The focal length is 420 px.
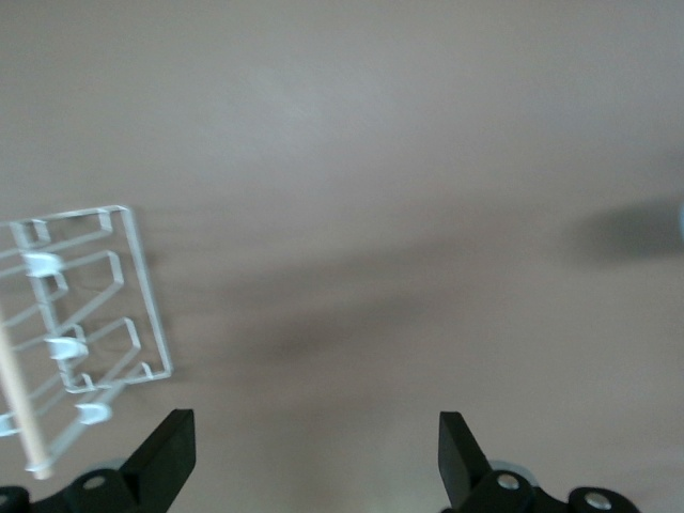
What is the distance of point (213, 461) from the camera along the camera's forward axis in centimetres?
58.6

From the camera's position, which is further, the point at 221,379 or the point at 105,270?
the point at 221,379

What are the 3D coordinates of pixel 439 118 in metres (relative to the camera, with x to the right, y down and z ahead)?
(0.117, -0.177, 0.511)

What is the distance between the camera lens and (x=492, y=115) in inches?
20.25

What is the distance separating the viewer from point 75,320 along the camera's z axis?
0.525 m

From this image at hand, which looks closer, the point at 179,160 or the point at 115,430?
the point at 179,160

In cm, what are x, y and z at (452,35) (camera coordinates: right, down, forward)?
(12.8, -27.0, 49.2)

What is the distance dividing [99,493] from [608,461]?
2.467ft

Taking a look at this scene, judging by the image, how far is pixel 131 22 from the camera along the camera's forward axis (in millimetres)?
465

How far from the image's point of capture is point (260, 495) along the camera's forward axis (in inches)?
23.72

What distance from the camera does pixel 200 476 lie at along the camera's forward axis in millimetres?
589

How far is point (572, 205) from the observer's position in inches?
21.48

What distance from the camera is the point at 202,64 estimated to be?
1.572 ft

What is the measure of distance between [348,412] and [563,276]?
353mm

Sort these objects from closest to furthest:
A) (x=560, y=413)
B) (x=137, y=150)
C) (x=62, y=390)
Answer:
(x=137, y=150), (x=62, y=390), (x=560, y=413)

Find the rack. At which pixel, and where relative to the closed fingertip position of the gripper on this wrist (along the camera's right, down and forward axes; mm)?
[91,315], offset (-318, 8, 366)

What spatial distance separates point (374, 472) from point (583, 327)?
367mm

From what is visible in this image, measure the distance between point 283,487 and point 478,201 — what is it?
49.1 centimetres
